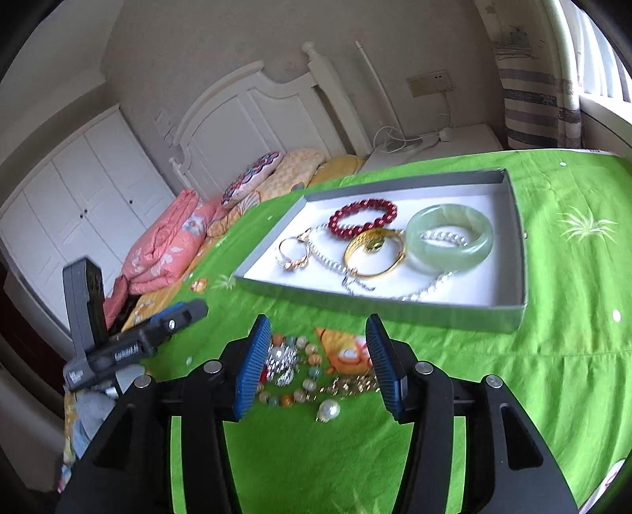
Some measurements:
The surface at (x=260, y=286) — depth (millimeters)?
Its depth is about 262 mm.
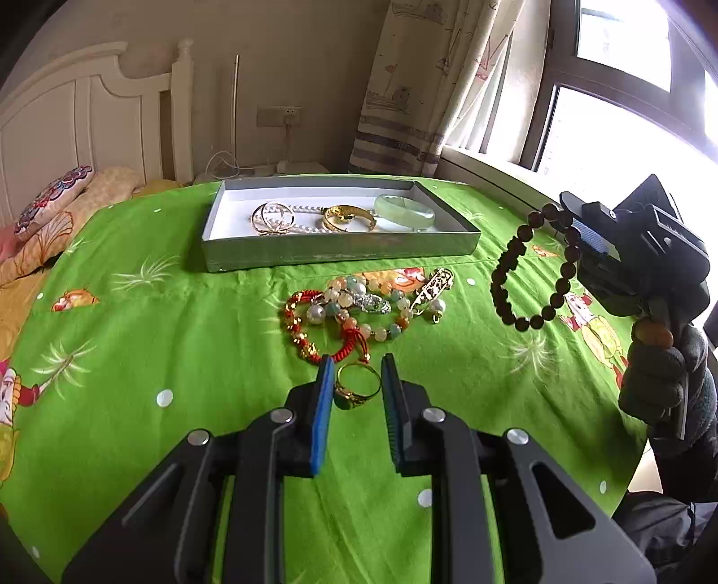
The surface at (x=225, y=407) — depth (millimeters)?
Its depth is about 136 mm.
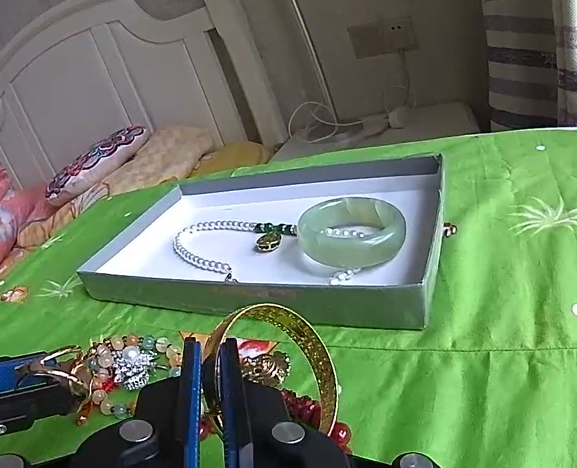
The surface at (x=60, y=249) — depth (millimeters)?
Its depth is about 494 mm.
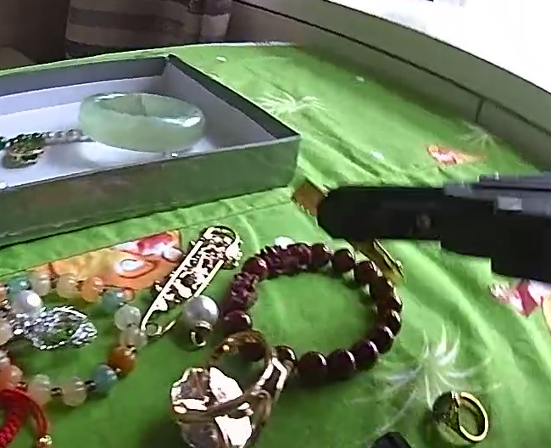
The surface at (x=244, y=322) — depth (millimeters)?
Its depth is about 197 mm.
